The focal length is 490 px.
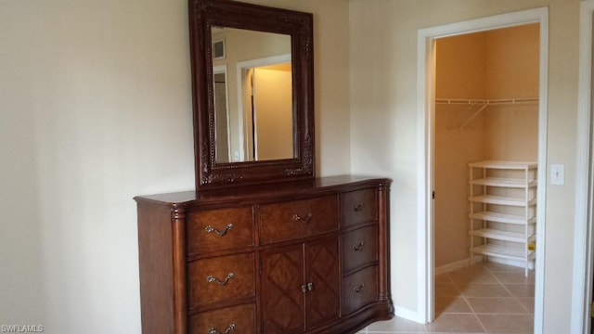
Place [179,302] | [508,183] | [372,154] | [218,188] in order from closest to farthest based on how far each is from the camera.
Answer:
[179,302] → [218,188] → [372,154] → [508,183]

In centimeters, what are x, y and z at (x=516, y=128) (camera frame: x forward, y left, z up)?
(488, -220, 39)

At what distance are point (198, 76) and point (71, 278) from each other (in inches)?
51.0

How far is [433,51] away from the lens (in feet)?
11.2

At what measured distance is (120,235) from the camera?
263 centimetres

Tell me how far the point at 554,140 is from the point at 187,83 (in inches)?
84.9

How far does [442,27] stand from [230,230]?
1953 mm

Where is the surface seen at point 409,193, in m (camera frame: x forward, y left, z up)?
(3.52, -0.81, -0.19)

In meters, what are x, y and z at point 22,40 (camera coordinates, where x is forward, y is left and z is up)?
(2.27, 1.28, 0.59)

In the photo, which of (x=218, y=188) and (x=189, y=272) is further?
(x=218, y=188)

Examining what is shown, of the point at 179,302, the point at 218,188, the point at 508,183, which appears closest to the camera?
the point at 179,302

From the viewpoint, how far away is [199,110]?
289 centimetres

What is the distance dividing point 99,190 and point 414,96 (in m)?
2.14

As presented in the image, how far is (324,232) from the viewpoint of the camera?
3.08 m

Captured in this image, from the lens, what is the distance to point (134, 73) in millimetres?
2662

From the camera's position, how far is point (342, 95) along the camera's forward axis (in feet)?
12.5

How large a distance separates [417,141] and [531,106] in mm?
2049

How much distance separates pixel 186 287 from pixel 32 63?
130cm

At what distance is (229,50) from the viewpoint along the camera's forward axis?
3039 millimetres

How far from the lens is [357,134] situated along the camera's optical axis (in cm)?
382

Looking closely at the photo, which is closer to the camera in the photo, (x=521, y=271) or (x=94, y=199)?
(x=94, y=199)

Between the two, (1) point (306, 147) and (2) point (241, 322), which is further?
(1) point (306, 147)

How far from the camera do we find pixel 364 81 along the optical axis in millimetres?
3744
